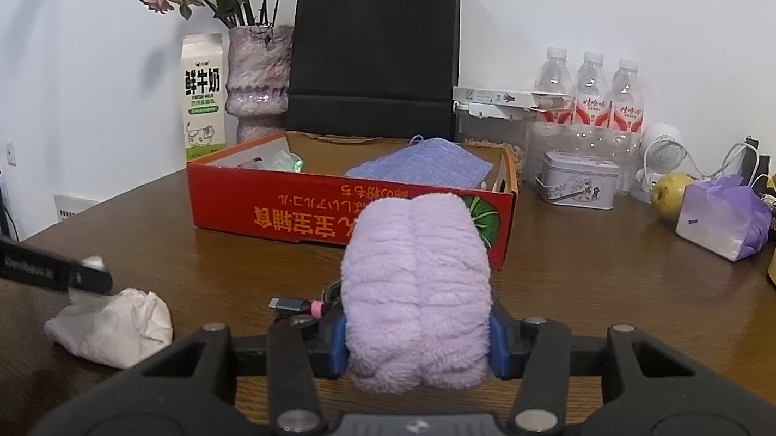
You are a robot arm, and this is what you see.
The lilac towel near (416, 289) stays where it is. Does the cardboard box near (310, 205) need to move up or down in the image to get there? down
Benchmarked against the cardboard box near (310, 205), is the lilac towel near (416, 289) farther or closer from the viewer's standpoint? closer
Is the lilac towel near (416, 289) small enough across to fit between gripper fingers set to 8 cm? yes
